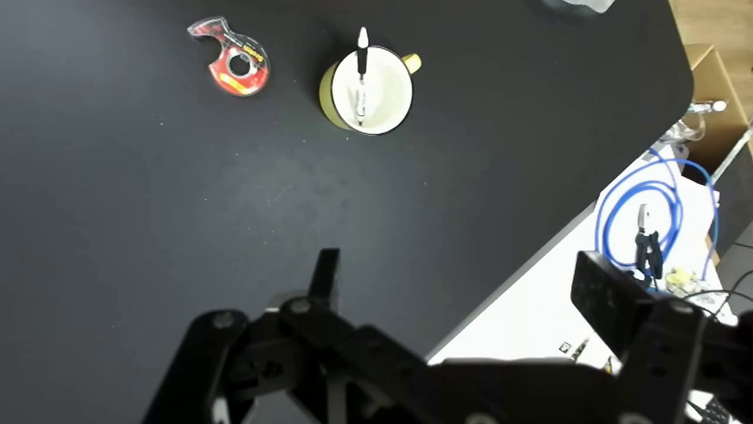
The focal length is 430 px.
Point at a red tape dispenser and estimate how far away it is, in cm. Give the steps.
Pixel: (242, 47)
Opposite edges: (208, 67), (255, 41)
Span in the image = sqrt((255 - 208)^2 + (67 - 41)^2) = 54 px
Physical span ≈ 5.9 cm
Distance = focal length * physical span / span in the image = 430 * 5.9 / 54 = 47.0 cm
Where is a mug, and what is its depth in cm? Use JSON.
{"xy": [388, 81], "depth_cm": 47.6}
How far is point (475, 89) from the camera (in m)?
0.61
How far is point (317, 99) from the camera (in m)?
0.54
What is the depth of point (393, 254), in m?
0.62
